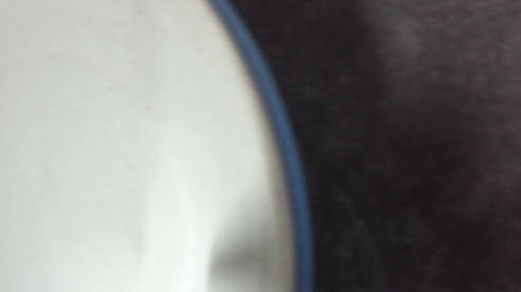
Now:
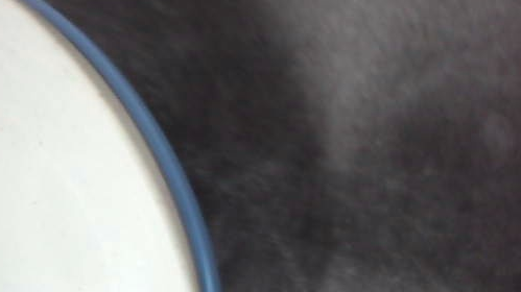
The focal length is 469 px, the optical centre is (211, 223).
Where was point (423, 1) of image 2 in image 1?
out of view
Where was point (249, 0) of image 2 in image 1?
out of view
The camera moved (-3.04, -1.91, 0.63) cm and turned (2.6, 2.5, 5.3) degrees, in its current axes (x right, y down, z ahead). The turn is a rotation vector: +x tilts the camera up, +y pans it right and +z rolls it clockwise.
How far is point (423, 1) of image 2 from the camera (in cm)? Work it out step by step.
Same point in image 1: out of view, so can't triangulate
Depth by eye ≈ 11.3 cm
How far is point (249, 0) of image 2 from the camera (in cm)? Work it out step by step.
Same point in image 1: out of view, so can't triangulate
Depth by eye ≈ 13.3 cm
